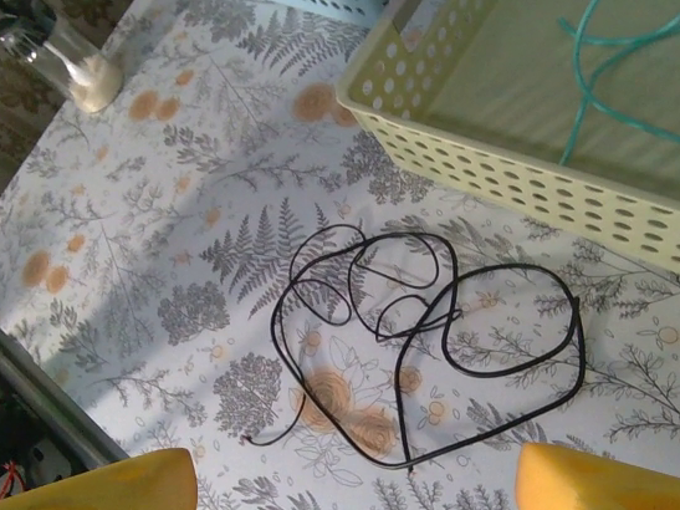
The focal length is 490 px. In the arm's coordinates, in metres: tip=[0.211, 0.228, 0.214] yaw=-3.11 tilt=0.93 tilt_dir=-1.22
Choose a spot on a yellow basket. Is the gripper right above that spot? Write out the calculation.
Yellow basket: pixel (507, 187)
Going straight down, the gripper lands at: (499, 489)
Error right in the picture ≈ 0.032 m
Error up in the picture ≈ 0.158 m
Picture right, in the arm's axes = (cos(yaw), sin(yaw)) = (cos(-3.11), sin(-3.11)) = (-1.000, -0.032)
Picture up, in the arm's axes = (-sin(yaw), cos(yaw)) = (0.032, -1.000)
Move = error right · picture right + error up · picture up = 0.032 · (-1.000, -0.032) + 0.158 · (0.032, -1.000) = (-0.027, -0.159) m
New position = tip + move = (0.211, 0.228) + (-0.027, -0.159) = (0.184, 0.069) m
Distance to move = √((-0.027)² + (-0.159)²) = 0.161 m
Lined up (within 0.02 m)? 0.161 ≥ 0.02, so no
